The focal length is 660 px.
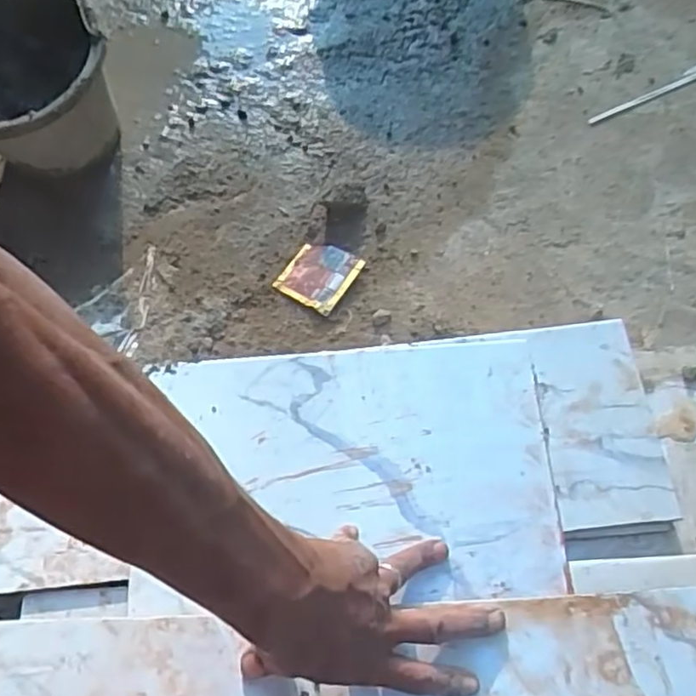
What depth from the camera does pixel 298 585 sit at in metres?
0.322

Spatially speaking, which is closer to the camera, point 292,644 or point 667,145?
point 292,644

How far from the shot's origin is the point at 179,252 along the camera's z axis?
84.3 centimetres

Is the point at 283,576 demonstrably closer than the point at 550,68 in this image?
Yes

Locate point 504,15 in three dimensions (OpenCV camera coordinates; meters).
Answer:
(0.240, -0.510, 1.021)

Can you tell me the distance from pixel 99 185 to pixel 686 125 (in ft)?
2.668

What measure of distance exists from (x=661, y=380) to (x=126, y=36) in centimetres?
93.9

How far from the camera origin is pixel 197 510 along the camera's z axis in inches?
10.13

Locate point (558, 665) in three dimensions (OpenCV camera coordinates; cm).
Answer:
(13.2, 19.9, 42.1)

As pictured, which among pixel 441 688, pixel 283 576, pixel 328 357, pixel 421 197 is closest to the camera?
pixel 283 576

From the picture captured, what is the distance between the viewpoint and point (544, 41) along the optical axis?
3.257 ft

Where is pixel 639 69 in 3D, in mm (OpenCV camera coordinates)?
(420, -402, 965)

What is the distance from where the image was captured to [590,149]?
0.900 meters

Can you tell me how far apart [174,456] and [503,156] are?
2.529 ft

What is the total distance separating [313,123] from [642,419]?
640 millimetres

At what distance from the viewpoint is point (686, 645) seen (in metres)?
0.424

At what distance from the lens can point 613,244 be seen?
32.85 inches

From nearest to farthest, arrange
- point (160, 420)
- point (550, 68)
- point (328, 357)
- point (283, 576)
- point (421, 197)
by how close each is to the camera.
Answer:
point (160, 420) < point (283, 576) < point (328, 357) < point (421, 197) < point (550, 68)

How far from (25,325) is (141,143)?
823 mm

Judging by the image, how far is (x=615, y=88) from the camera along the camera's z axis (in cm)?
94.7

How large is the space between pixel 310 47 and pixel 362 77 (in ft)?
0.337

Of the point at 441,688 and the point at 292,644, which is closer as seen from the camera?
the point at 292,644

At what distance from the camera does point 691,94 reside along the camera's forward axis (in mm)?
945
